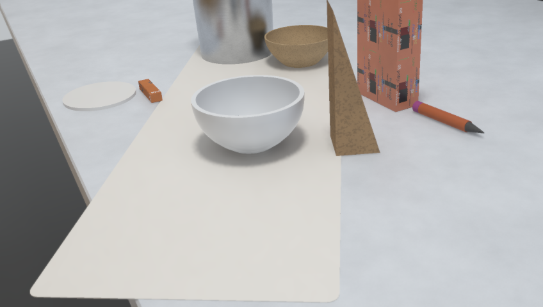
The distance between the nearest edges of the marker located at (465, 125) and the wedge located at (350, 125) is 6.8 cm.
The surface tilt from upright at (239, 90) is 11°.
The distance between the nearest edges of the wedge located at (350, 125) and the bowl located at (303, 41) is 19.5 cm.
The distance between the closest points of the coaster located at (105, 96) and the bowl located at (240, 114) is 16.1 cm.
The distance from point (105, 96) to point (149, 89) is 6.0 cm.
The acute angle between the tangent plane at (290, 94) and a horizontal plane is 79°.
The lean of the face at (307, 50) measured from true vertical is 16°.
